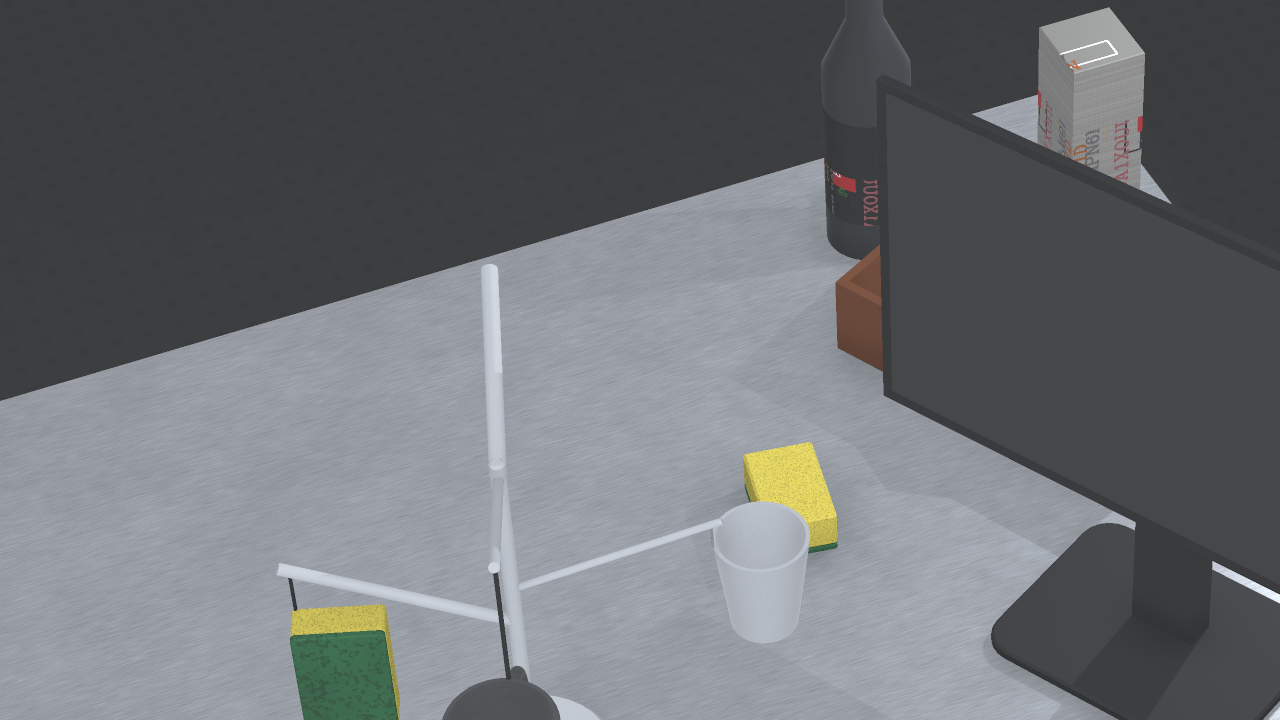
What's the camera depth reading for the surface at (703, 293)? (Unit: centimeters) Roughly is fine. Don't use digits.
Three hundred thirty centimetres
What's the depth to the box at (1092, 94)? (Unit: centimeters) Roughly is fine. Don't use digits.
Three hundred twenty-three centimetres
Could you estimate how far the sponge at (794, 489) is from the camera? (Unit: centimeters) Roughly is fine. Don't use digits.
Three hundred seven centimetres
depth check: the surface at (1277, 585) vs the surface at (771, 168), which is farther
The surface at (771, 168)
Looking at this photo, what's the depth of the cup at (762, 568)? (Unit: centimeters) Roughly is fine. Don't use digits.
Two hundred eighty-three centimetres
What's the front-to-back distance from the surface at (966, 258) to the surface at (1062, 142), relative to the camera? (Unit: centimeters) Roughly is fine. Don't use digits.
Forty-three centimetres
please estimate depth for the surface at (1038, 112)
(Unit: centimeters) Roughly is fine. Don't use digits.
Three hundred thirty-two centimetres
